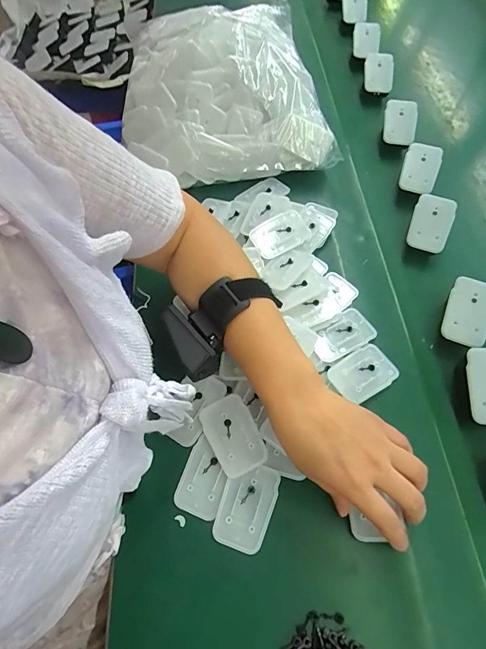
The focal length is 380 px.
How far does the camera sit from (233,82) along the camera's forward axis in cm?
47.9

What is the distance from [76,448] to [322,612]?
0.775 feet

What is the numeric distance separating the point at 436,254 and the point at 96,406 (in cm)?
40.2

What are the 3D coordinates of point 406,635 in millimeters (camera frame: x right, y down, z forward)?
(122, 232, 284)

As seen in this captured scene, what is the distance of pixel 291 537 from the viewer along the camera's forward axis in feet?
1.06

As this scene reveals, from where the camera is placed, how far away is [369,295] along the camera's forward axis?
1.428ft

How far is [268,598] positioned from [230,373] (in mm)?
190

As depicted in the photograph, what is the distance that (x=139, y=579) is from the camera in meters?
0.32

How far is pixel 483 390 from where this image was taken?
347mm

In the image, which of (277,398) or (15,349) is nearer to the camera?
(15,349)

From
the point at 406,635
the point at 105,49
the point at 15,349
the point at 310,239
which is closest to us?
the point at 15,349

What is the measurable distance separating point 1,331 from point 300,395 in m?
0.20

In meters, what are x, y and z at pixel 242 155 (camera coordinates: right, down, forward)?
(-0.001, -0.213, 0.480)

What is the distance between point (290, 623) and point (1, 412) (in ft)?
0.88

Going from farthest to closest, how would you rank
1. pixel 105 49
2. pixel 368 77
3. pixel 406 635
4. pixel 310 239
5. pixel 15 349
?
1. pixel 105 49
2. pixel 368 77
3. pixel 310 239
4. pixel 406 635
5. pixel 15 349

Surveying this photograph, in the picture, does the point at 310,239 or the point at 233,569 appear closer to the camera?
the point at 233,569

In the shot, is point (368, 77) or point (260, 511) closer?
point (260, 511)

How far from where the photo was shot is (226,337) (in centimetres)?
31.9

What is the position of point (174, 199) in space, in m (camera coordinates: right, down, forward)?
(-0.058, -0.105, 0.320)

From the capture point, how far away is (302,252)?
44.0 cm

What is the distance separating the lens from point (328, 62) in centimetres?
67.6

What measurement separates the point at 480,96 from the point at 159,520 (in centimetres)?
109.7

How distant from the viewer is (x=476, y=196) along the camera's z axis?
0.49 meters
